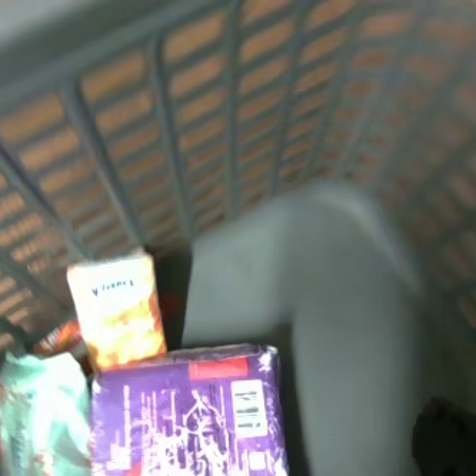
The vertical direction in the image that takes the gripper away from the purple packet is up.
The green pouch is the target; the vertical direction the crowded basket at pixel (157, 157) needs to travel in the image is down.
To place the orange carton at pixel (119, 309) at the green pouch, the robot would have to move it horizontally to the left in the image.
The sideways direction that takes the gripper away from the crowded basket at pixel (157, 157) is right.
